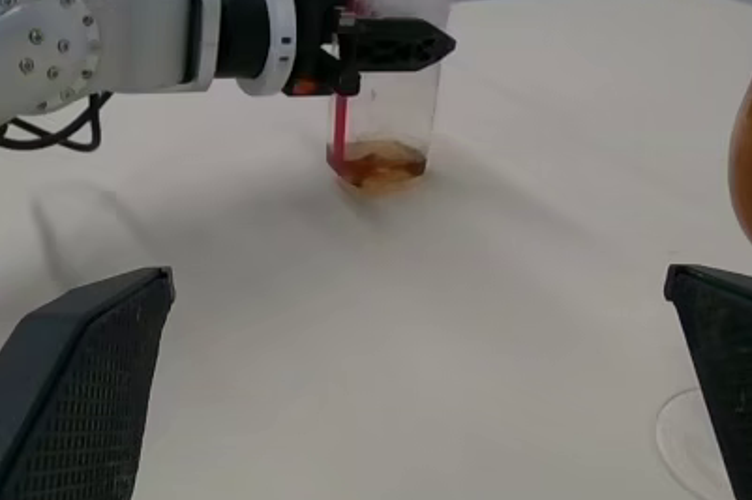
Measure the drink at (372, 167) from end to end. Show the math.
Actual span ~ 5.6 cm
Edges: (332, 167), (424, 167)
Span in the image = 424 - 332 = 92 px
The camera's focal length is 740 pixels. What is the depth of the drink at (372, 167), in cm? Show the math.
Distance = focal length * actual span / span in the image = 740 * 5.6 / 92 = 45.0 cm
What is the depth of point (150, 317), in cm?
9.4
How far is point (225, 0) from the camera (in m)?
0.353
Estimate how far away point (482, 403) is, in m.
0.294
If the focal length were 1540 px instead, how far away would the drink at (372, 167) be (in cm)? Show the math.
Distance = focal length * actual span / span in the image = 1540 * 5.6 / 92 = 93.7 cm
